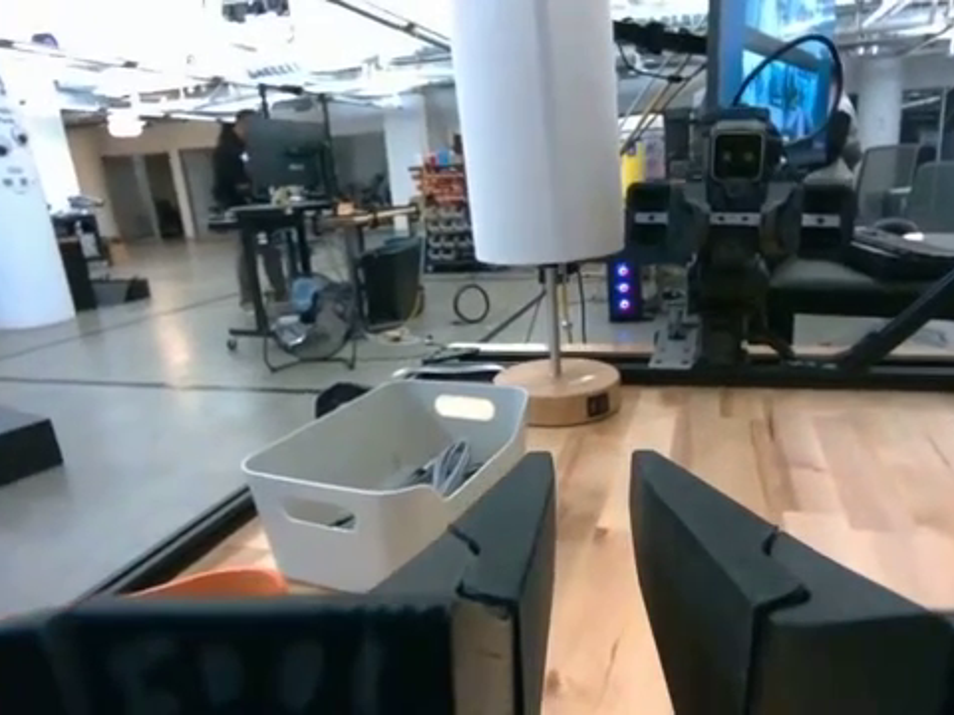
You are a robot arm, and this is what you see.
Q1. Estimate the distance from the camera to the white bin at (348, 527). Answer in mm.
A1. 389 mm

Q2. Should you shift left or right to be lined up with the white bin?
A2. Left

